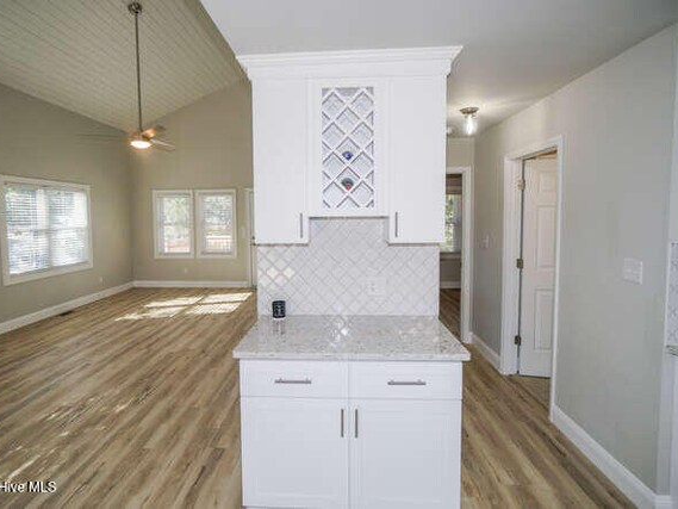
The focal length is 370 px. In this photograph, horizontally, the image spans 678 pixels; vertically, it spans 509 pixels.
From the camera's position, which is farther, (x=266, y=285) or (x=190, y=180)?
(x=190, y=180)

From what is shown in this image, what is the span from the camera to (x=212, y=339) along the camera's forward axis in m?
4.65

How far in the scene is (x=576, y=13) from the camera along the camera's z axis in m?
1.71

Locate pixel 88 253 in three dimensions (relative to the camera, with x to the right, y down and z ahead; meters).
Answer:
(-4.49, -0.02, 6.48)

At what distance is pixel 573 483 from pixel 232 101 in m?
7.98

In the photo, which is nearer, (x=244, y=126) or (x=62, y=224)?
(x=62, y=224)

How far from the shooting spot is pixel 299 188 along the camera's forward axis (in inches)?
81.0

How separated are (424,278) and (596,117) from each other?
1.49m

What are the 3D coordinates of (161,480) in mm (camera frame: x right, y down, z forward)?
(-1044, 1329, 2134)

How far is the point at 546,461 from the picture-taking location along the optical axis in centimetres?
238

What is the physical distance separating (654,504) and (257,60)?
123 inches

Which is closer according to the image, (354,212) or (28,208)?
(354,212)

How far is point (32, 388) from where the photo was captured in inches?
129

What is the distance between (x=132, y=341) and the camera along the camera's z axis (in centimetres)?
452

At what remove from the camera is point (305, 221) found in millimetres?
2065

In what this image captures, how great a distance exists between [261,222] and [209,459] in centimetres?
156

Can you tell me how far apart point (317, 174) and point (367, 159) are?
0.96 ft

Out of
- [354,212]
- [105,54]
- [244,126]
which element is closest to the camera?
[354,212]

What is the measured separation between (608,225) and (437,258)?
1.04m

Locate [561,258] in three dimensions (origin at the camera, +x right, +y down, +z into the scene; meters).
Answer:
(1.64, 0.03, 2.77)

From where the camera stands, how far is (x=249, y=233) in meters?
7.91

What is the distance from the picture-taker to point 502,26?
180 cm

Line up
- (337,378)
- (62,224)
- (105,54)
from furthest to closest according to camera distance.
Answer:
(62,224) > (105,54) > (337,378)
